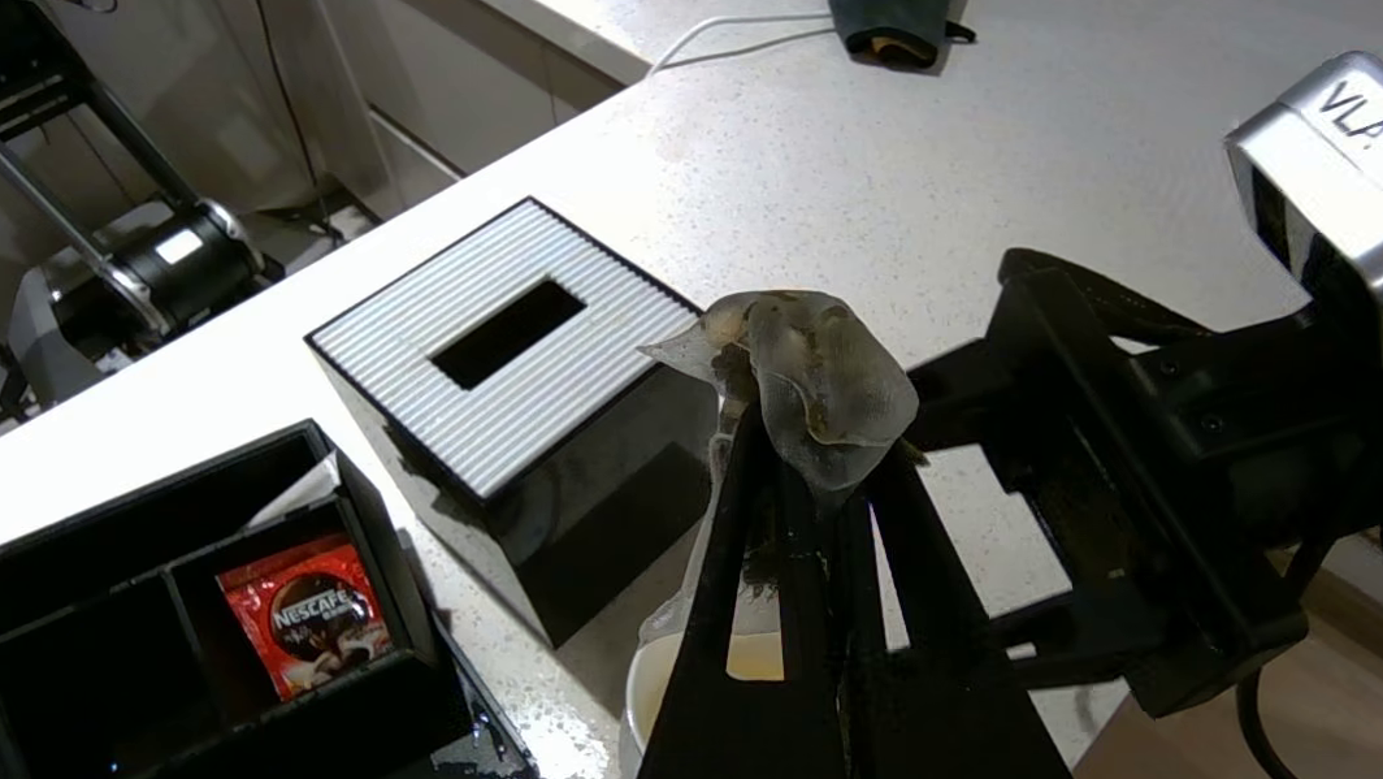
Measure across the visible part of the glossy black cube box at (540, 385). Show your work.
True size ≈ 19.3 cm
Edge pixels: (449, 246), (654, 560)
Size in pixels = √((654 − 449)² + (560 − 246)²) = 375 px
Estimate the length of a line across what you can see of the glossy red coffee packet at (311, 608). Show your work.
True size ≈ 6.1 cm
Edge pixels: (249, 639), (368, 582)
Size in pixels = √((368 − 249)² + (639 − 582)²) = 132 px
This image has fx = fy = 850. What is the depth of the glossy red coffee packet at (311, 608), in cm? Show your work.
Distance = focal length × true size / size in pixels = 850 × 6.1 / 132 = 39.3 cm
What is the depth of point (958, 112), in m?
0.731
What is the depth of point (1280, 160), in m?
0.182
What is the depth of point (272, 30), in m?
1.336
